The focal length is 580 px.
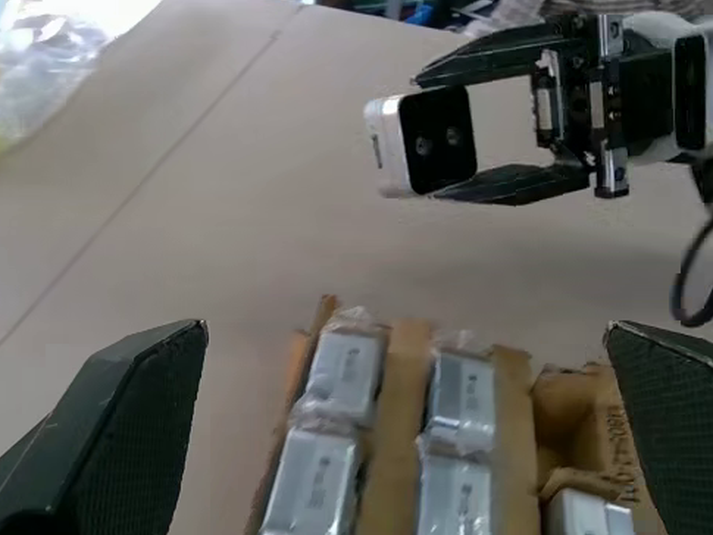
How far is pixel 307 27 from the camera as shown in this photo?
605 millimetres

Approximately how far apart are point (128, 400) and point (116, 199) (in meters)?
0.325

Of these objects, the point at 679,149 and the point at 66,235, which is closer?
the point at 679,149

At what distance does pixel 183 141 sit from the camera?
1.370 ft

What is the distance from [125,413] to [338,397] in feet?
0.506

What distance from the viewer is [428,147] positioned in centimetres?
24.9

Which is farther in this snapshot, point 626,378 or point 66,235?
point 66,235

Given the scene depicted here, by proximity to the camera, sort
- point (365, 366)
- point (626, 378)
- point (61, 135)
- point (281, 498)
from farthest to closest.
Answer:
point (61, 135), point (365, 366), point (281, 498), point (626, 378)

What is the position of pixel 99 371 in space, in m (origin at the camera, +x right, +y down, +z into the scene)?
(-0.033, 0.013, 0.073)

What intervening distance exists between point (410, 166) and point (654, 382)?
0.176 metres

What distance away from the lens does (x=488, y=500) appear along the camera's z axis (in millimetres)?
187

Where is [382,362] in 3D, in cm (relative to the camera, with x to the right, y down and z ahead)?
(1.1, 3.9, 23.5)

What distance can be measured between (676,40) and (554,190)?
0.229ft

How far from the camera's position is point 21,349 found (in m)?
0.271

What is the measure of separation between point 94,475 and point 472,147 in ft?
0.720

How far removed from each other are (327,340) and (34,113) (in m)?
0.298

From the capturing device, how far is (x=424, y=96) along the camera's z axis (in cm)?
24.4

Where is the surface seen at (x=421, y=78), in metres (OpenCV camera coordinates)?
(0.027, -0.078, 0.244)

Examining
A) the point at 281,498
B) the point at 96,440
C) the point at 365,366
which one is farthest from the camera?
the point at 365,366

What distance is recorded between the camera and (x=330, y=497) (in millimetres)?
187

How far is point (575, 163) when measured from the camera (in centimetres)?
24.2

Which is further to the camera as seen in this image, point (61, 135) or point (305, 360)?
point (61, 135)

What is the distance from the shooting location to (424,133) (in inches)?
9.74
